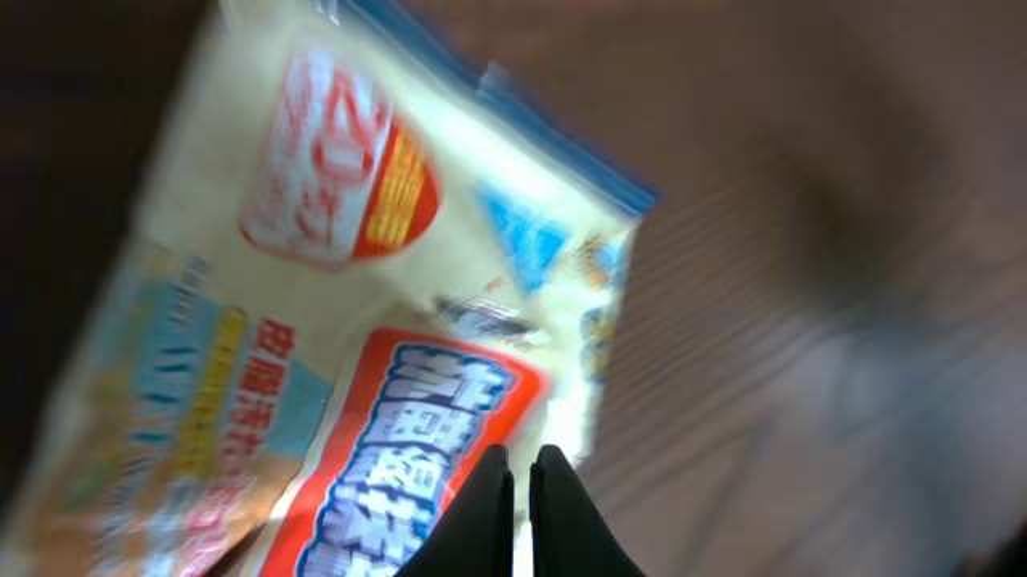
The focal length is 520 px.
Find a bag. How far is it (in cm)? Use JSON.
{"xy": [321, 305], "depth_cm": 13.0}
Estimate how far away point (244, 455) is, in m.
0.118
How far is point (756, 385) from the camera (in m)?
0.220
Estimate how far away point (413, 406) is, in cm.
14.0
